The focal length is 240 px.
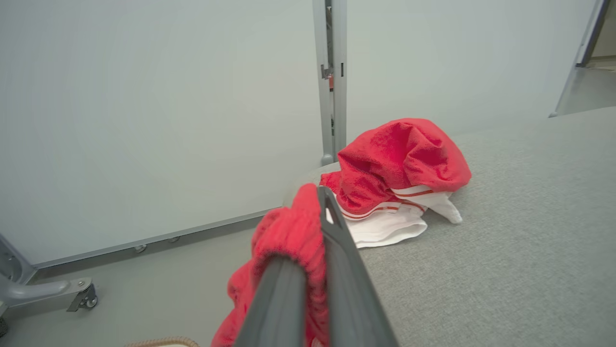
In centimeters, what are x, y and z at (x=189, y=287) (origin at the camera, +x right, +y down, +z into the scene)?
(-32.8, 31.7, 64.6)

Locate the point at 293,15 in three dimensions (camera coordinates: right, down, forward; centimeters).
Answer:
(-3.4, -37.5, 55.2)

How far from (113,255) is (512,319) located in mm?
1029

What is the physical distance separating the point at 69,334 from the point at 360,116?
0.974 metres

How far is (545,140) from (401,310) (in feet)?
1.455

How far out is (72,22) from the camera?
0.443m

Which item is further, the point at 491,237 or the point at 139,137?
the point at 139,137

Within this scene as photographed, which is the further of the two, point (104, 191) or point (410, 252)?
point (104, 191)

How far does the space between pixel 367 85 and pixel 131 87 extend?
0.598 m

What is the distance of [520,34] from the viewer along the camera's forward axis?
2.351 ft

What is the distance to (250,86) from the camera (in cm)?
59.9

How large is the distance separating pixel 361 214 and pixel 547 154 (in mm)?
344

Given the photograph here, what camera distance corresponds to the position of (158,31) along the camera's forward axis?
0.493m

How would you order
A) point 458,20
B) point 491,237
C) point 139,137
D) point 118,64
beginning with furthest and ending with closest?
point 458,20, point 139,137, point 118,64, point 491,237

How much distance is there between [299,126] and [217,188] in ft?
1.010

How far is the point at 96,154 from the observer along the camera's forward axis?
573mm

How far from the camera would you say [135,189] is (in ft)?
2.098

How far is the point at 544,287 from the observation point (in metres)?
0.197

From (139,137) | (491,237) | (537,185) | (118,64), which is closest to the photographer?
(491,237)

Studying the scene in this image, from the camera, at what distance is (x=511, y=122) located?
0.886 metres

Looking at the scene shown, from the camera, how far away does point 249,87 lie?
0.601m

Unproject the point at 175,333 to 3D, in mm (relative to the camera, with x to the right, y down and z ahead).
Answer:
(-311, 378, 542)
